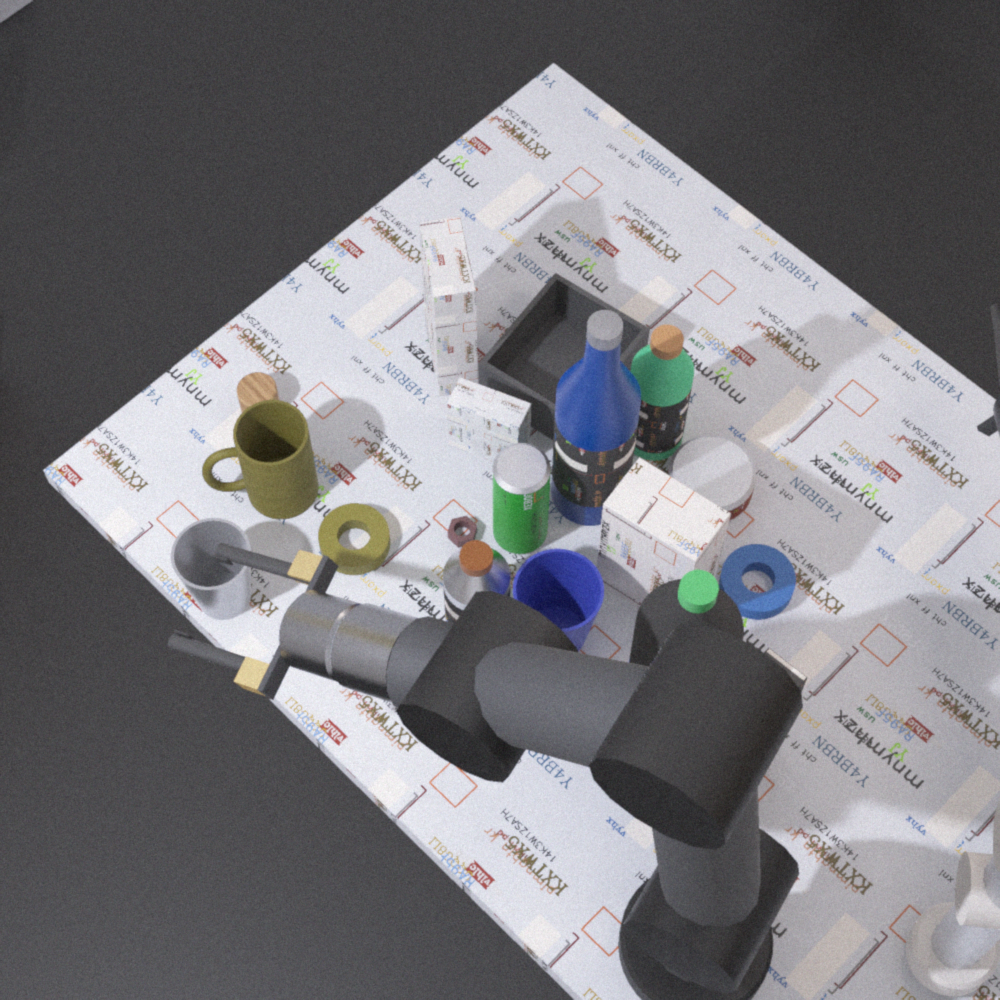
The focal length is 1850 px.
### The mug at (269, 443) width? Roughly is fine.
0.1 m

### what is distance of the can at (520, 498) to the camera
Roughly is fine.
1.7 m

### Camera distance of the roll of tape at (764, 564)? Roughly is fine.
1.8 m

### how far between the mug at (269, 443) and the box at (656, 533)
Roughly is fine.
0.4 m

